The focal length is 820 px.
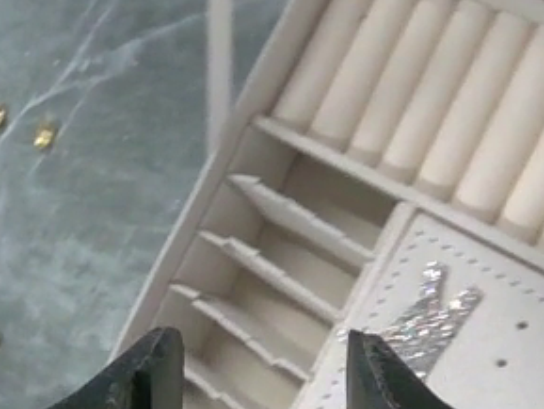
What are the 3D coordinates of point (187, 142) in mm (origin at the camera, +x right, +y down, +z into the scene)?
(-39, -28, 378)

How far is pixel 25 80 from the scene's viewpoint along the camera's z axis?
0.438 meters

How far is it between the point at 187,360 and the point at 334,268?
5.9 centimetres

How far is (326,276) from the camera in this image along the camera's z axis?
27.9 centimetres

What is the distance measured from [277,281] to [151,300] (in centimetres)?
4.2

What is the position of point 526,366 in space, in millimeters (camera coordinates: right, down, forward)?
(68, 43, 214)

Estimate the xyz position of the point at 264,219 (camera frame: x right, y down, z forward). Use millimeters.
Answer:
(-2, 6, 289)

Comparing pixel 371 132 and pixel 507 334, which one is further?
pixel 371 132

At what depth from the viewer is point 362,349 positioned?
0.132 m

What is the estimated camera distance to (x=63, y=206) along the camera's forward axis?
1.343ft

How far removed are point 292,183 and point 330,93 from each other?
0.039 meters

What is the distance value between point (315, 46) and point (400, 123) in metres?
0.039

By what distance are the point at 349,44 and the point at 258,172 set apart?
0.169 feet

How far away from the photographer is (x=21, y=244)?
41.8cm

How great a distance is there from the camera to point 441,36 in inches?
9.98

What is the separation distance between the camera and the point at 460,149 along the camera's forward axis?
0.242 metres

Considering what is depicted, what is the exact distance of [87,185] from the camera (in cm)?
40.3

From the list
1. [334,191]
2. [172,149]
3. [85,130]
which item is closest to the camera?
[334,191]

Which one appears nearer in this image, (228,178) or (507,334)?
(507,334)

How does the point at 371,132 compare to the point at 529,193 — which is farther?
the point at 371,132

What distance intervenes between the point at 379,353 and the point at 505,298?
103mm

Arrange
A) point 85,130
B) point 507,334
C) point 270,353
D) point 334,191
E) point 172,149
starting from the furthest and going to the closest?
point 85,130, point 172,149, point 334,191, point 270,353, point 507,334

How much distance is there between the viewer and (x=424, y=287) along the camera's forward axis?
23.0 centimetres
